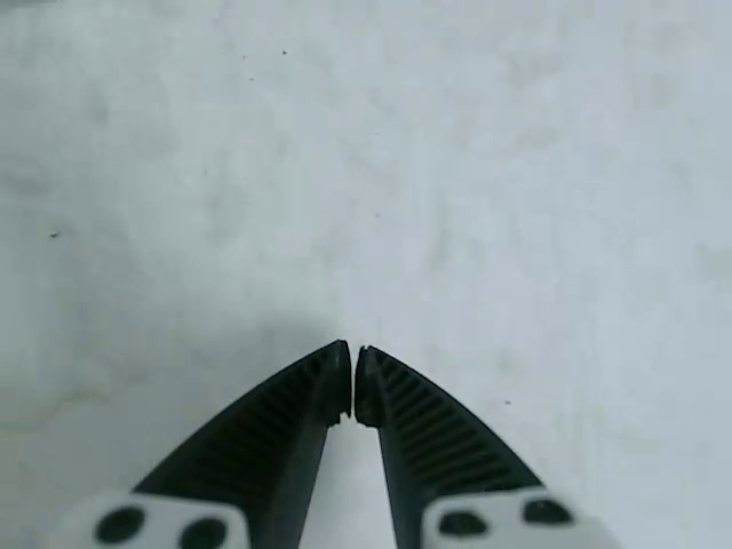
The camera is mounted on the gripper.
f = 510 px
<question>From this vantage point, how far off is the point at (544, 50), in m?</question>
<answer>0.16 m</answer>
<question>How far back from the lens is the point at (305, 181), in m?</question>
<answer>0.15 m</answer>
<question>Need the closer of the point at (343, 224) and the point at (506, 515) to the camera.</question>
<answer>The point at (506, 515)</answer>
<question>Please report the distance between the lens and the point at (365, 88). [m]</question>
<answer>0.15 m</answer>
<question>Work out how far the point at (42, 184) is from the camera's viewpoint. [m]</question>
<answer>0.14 m</answer>
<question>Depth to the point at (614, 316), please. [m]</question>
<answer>0.15 m</answer>
